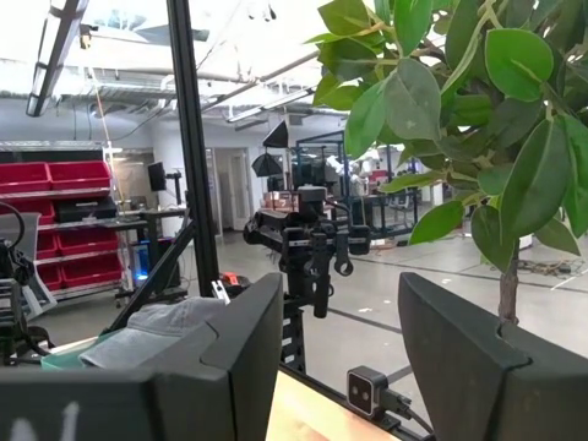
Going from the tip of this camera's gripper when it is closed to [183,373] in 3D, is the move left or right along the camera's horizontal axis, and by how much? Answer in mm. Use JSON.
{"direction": "left", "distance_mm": 30}

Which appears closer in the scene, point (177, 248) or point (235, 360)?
point (235, 360)

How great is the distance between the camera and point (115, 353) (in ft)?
1.821

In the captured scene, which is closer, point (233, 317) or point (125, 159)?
point (233, 317)

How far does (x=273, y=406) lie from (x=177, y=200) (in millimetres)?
3801

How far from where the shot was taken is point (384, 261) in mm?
4869

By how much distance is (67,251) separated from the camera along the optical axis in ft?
12.445

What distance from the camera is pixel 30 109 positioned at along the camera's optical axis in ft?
14.334

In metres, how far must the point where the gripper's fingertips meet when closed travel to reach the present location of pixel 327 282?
0.741

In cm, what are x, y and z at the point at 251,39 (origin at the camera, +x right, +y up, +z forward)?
(-42.6, 183.5, 404.9)

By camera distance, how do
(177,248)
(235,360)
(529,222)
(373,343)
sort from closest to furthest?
(235,360) < (529,222) < (177,248) < (373,343)

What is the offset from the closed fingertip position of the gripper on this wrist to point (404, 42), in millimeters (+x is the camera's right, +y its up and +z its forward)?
(30, 90, 45)

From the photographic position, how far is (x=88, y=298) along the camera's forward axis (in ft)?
13.368

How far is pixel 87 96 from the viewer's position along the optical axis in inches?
182.15

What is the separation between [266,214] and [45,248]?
136.95 inches

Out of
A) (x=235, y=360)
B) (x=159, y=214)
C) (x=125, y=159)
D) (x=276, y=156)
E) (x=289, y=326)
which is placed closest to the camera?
(x=235, y=360)

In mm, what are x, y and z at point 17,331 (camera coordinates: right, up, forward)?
(-453, -182, 658)

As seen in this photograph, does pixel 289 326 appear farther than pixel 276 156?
No

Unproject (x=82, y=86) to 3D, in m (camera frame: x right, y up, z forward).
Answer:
(-2.297, 1.460, 4.378)

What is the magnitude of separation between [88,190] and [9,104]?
1565 millimetres

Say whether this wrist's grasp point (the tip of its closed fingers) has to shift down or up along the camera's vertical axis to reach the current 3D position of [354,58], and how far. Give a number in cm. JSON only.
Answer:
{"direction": "up", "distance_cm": 10.4}

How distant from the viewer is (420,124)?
15.4cm

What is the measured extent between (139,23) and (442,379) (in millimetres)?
4403

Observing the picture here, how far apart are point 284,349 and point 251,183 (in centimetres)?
415.8

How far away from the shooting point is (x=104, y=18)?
366.9 centimetres

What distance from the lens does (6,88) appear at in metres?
4.151

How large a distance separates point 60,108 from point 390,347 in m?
4.329
